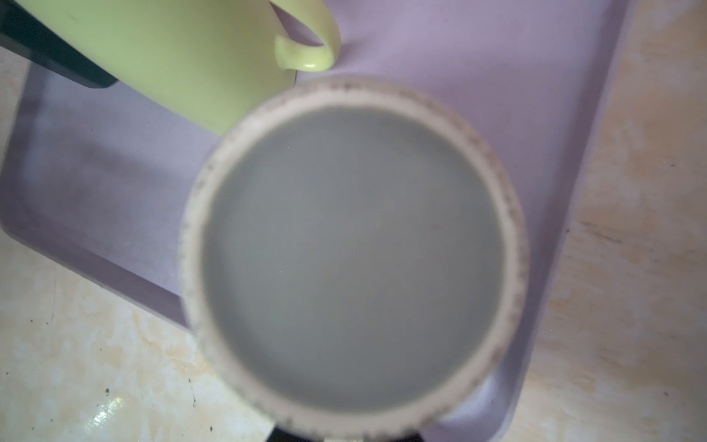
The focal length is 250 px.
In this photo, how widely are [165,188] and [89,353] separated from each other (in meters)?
0.135

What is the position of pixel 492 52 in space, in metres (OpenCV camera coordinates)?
(0.081, -0.082, 0.135)

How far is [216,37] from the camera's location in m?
0.104

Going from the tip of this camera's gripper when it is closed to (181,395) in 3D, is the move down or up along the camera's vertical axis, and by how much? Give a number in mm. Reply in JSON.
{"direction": "down", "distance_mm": 66}

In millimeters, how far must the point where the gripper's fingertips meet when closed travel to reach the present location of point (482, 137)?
123

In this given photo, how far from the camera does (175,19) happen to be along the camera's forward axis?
9.0cm

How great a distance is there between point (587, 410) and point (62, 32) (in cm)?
27.1

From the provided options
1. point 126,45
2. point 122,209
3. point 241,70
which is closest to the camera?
point 126,45

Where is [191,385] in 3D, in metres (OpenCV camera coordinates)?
(-0.104, 0.110, 0.169)

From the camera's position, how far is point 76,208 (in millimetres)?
192

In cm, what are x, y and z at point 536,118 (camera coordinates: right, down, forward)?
(10.1, -4.6, 13.0)

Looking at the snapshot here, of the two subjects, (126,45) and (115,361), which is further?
(115,361)

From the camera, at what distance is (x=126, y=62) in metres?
0.098

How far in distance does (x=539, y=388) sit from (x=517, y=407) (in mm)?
15

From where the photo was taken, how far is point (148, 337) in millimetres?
177

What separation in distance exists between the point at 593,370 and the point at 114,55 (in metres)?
0.251

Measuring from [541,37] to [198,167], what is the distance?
216mm

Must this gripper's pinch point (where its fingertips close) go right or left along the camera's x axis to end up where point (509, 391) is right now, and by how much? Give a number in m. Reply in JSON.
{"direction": "right", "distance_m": 0.081}

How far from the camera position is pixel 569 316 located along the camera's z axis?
0.127 m

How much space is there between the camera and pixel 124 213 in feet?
0.596

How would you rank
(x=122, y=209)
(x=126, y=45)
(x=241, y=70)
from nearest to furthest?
(x=126, y=45) → (x=241, y=70) → (x=122, y=209)

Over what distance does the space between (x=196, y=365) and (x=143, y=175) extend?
5.13 inches

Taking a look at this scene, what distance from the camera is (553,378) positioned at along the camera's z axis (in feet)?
0.417

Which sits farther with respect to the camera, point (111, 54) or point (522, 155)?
point (522, 155)

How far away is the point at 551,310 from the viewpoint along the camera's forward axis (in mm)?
129

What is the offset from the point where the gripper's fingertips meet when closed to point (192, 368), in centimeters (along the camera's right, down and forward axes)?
(-10.5, 4.9, 7.4)

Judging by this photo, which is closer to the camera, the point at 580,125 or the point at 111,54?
the point at 111,54
